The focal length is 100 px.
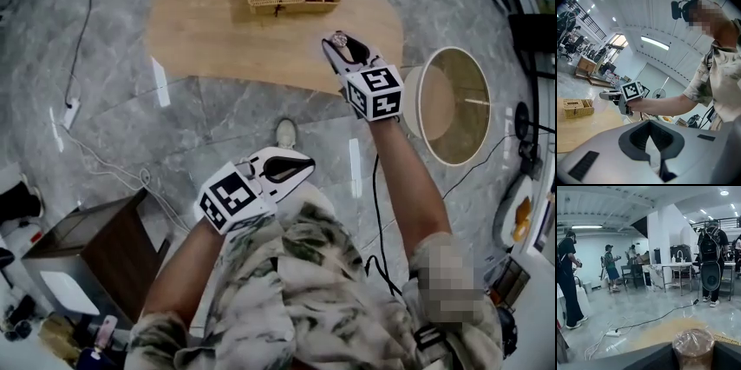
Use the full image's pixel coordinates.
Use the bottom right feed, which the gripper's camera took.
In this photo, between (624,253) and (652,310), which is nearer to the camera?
(652,310)

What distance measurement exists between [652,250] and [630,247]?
216.4 cm

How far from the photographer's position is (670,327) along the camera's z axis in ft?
2.277

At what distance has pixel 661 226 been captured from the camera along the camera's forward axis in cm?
336.3

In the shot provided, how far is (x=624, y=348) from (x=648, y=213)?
4271 mm

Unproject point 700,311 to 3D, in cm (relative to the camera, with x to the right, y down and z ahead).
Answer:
(85.8, 59.2, 161.6)

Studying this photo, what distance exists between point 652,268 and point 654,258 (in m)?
0.920

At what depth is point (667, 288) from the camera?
3432mm

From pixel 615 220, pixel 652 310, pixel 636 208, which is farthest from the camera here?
pixel 615 220

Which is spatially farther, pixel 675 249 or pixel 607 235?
pixel 607 235

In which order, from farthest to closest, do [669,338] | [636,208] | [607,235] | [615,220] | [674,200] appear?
1. [607,235]
2. [615,220]
3. [636,208]
4. [674,200]
5. [669,338]

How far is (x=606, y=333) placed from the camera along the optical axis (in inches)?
63.53

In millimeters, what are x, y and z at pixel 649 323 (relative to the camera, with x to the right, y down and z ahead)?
(-28, 715, 1641)

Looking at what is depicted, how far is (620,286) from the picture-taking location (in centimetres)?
518.3

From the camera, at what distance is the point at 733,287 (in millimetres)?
1970

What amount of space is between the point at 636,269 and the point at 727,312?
12.999ft

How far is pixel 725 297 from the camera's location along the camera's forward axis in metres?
1.897

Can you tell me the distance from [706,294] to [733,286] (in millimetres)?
821

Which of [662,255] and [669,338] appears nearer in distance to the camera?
[669,338]

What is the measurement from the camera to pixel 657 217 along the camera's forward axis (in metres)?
3.969

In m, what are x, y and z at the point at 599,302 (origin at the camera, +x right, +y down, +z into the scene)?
(-1.552, 0.681, 3.353)

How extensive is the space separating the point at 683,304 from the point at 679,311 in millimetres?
310

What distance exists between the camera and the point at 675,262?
2928mm
